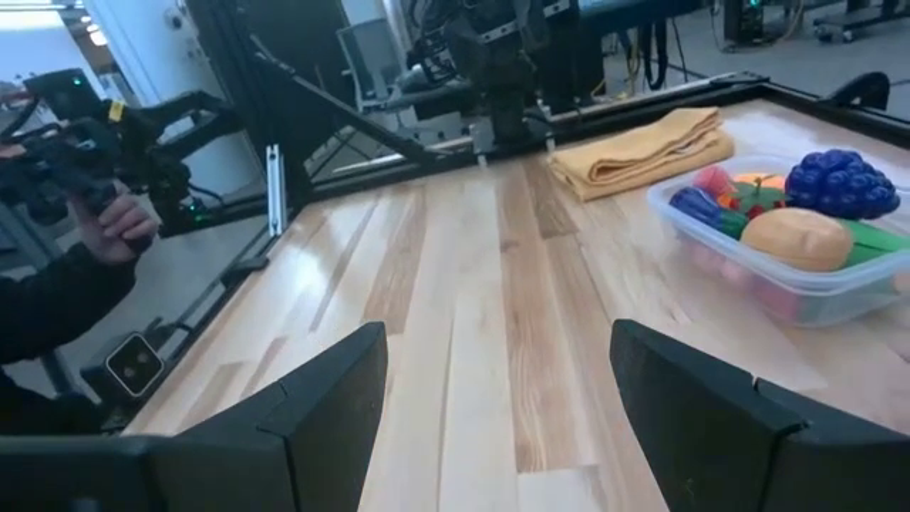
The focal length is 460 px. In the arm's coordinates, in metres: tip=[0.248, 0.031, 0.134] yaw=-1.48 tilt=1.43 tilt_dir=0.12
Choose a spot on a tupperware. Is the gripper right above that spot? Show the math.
Tupperware: at (841, 302)
Where the gripper would land: below the image
Error right in the image ~ 0.197 m
Error up in the image ~ 0.142 m
Image right, in the arm's axes = (cos(yaw), sin(yaw)) = (cos(-1.48), sin(-1.48)) = (0.091, -0.996)
Image up, in the arm's axes = (-sin(yaw), cos(yaw)) = (0.996, 0.091)
Move = error right * image right + error up * image up = 0.197 * (0.091, -0.996) + 0.142 * (0.996, 0.091) = (0.159, -0.183) m
New position = tip + move = (0.248, 0.031) + (0.159, -0.183) = (0.407, -0.152) m
Length of the move = sqrt(0.159**2 + (-0.183)**2) = 0.242 m
Lined up (within 0.02 m)? 0.242 >= 0.02, so no
